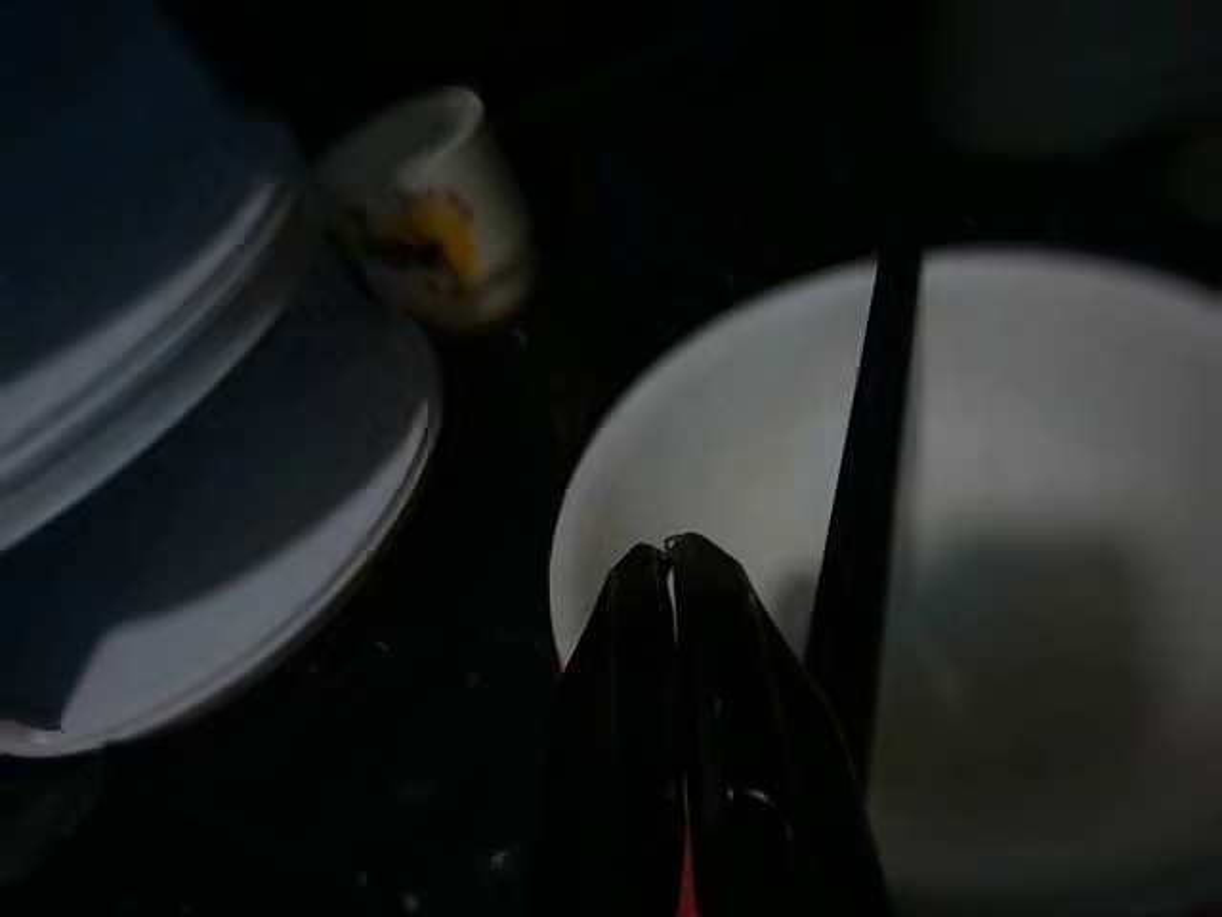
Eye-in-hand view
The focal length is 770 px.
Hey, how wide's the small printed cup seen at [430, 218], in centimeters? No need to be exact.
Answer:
8
